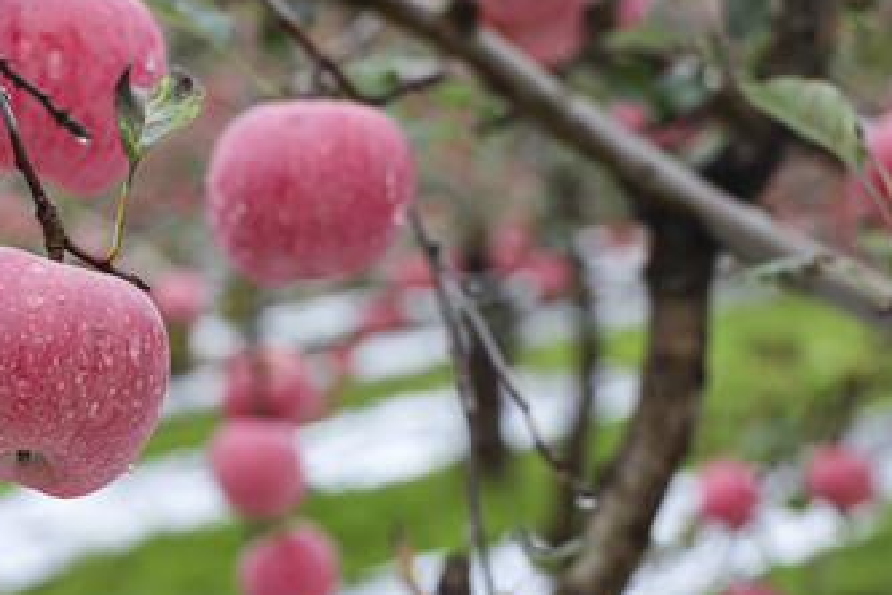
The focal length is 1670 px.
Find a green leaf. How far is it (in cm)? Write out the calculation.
Position in the image: (812, 113)
Edges: (746, 84), (866, 148)
Apparent span = √((866 - 746)² + (148 - 84)²) = 136 px
True span ≈ 6.4 cm
Distance from the camera = focal length · true span / apparent span = 1670 · 6.4 / 136 = 78.6 cm
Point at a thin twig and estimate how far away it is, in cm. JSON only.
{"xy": [20, 148], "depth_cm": 49.1}
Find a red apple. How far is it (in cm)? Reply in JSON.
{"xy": [38, 371], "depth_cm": 52.2}
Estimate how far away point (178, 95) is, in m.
0.566
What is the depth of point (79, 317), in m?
0.527
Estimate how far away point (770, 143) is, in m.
0.998
